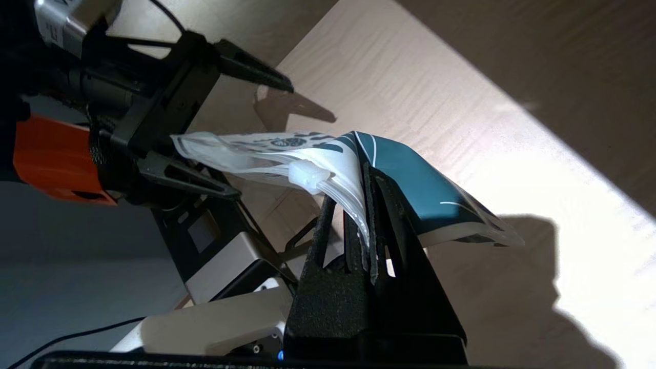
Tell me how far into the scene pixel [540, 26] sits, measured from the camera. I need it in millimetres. 280
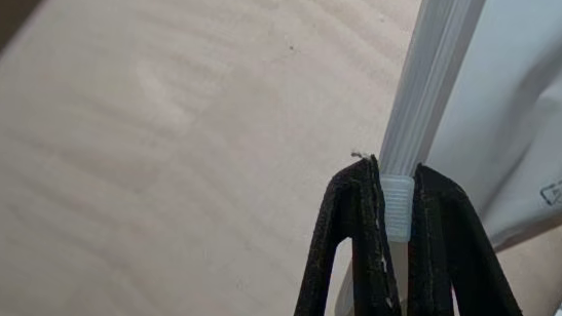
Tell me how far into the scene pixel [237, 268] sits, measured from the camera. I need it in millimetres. 208
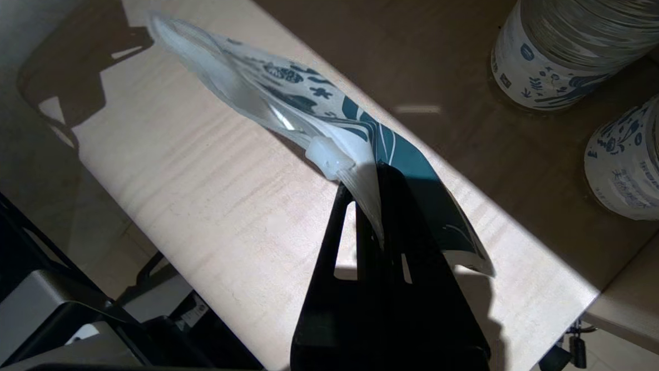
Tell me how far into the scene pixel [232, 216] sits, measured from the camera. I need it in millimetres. 275
